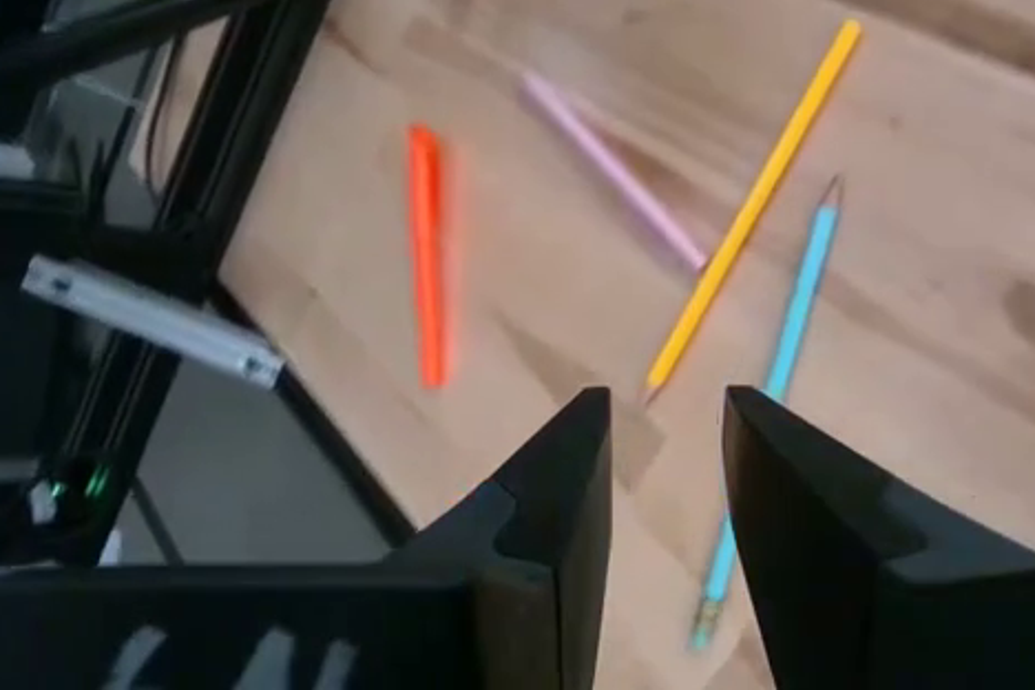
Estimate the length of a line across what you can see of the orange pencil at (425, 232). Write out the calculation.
Real span ~ 13.9 cm
Opposite edges: (423, 126), (429, 385)
Span in pixels = sqrt((429 - 423)**2 + (385 - 126)**2) = 259 px
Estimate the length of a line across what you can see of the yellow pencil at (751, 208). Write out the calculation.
Real span ~ 16.9 cm
Opposite edges: (646, 396), (857, 22)
Span in pixels = sqrt((857 - 646)**2 + (396 - 22)**2) = 429 px
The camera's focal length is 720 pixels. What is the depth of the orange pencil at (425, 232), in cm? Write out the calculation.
Distance = focal length * real span / span in pixels = 720 * 13.9 / 259 = 38.6 cm
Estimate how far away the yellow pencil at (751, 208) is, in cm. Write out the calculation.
Distance = focal length * real span / span in pixels = 720 * 16.9 / 429 = 28.4 cm
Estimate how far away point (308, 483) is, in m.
0.434
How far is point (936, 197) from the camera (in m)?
0.250
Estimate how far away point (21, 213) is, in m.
0.415
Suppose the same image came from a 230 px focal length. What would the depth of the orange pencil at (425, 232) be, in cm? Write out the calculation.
Distance = focal length * real span / span in pixels = 230 * 13.9 / 259 = 12.3 cm
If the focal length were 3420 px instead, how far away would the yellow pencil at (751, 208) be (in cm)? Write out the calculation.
Distance = focal length * real span / span in pixels = 3420 * 16.9 / 429 = 134.7 cm
